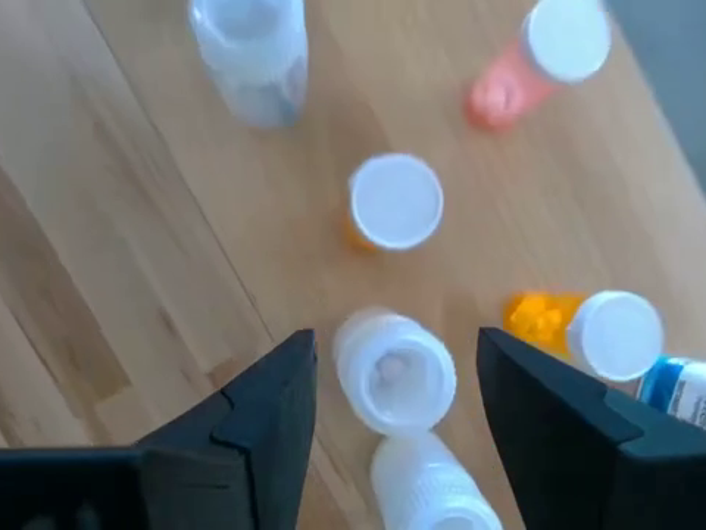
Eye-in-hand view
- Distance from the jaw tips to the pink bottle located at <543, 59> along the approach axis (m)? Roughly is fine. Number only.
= 0.06
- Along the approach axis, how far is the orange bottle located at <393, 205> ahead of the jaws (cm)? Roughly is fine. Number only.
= 3
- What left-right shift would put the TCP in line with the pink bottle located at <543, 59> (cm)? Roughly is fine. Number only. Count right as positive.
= 5
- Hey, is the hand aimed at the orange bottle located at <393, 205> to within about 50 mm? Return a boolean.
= True
